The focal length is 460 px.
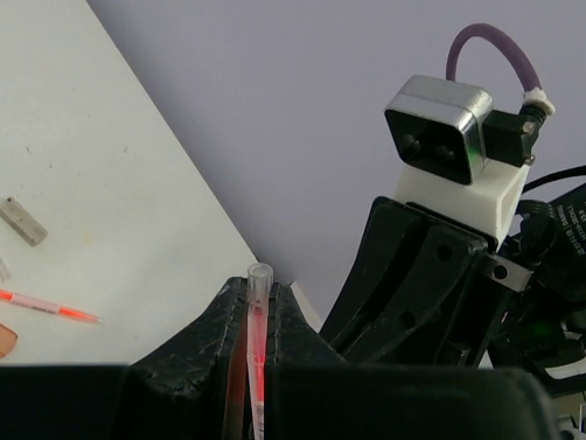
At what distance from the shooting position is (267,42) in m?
0.71

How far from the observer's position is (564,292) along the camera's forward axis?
0.26m

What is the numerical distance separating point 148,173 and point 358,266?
52.8cm

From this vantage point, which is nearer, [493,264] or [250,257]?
[493,264]

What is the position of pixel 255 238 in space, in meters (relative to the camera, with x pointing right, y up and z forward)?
(-0.070, -0.035, 0.842)

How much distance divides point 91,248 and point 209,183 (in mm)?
321

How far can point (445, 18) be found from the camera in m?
0.62

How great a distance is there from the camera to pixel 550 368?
31.7 centimetres

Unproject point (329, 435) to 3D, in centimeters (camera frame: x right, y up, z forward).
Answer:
(0.2, -1.5, 3.0)

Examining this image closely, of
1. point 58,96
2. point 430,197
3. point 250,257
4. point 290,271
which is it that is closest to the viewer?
point 430,197

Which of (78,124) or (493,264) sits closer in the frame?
(493,264)

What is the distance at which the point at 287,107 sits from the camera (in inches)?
29.07

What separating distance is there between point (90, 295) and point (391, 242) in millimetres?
411

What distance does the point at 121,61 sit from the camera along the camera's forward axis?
2.431 feet

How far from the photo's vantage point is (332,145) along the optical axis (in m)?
0.74

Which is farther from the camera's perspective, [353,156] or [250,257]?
[250,257]

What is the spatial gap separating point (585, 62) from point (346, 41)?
0.31 metres

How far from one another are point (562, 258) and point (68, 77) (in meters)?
0.63

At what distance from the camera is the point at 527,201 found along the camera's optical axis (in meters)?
0.26

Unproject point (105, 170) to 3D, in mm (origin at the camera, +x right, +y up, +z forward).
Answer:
(-251, 66, 609)

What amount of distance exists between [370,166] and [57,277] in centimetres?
47.4

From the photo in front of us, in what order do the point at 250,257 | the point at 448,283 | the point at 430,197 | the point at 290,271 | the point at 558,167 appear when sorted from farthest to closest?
the point at 290,271 → the point at 250,257 → the point at 558,167 → the point at 430,197 → the point at 448,283

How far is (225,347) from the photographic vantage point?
88 mm
